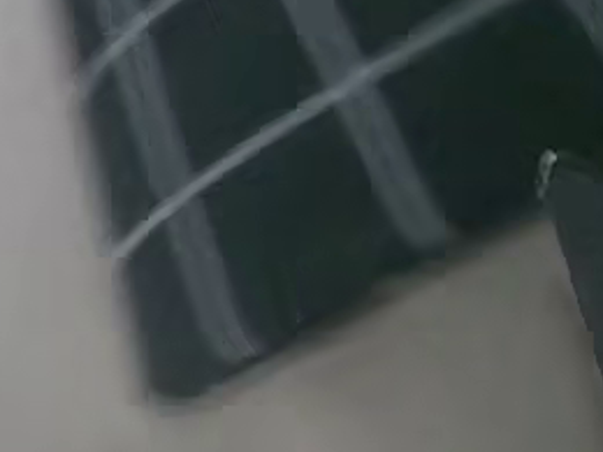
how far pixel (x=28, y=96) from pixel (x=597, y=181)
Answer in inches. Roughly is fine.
6in

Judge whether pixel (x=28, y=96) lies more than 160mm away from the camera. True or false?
true

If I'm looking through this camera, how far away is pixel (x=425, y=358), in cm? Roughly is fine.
13cm

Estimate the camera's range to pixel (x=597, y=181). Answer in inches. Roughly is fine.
4in

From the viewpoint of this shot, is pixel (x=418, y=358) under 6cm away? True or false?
false

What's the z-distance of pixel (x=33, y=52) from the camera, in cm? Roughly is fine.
22cm

